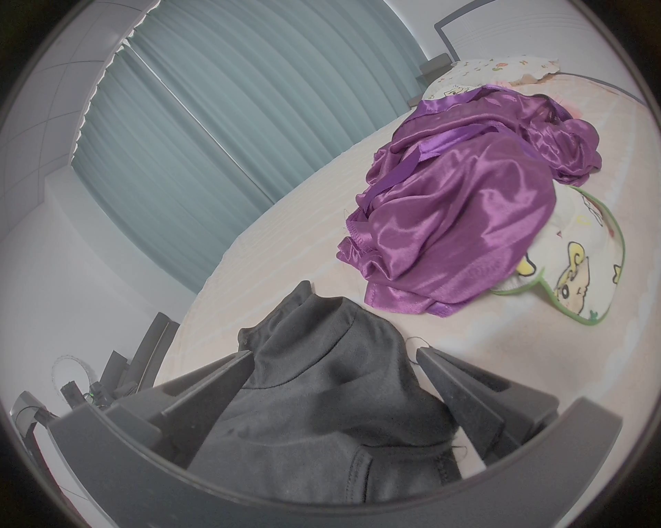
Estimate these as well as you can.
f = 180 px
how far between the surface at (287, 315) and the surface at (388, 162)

Around 184 millimetres.

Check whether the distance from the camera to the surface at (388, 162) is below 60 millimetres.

No.

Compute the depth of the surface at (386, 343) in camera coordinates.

Around 110 millimetres.

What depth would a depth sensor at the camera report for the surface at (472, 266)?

Around 78 millimetres.

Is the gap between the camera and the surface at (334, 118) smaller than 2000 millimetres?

Yes.

